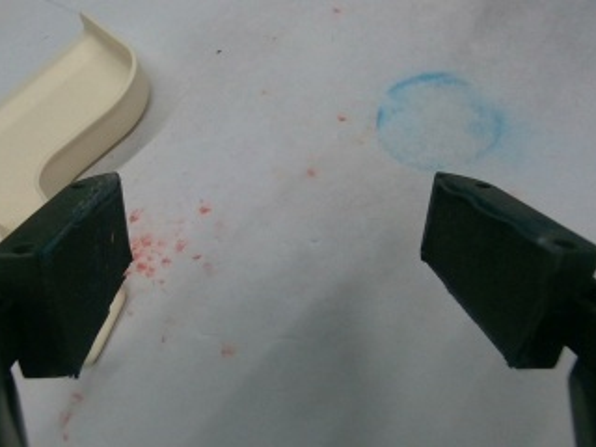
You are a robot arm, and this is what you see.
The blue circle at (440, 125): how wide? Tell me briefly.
The breadth of the blue circle at (440, 125) is about 4.3 centimeters.
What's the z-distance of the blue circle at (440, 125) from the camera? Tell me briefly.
The estimated depth of the blue circle at (440, 125) from the camera is 15.6 centimeters.
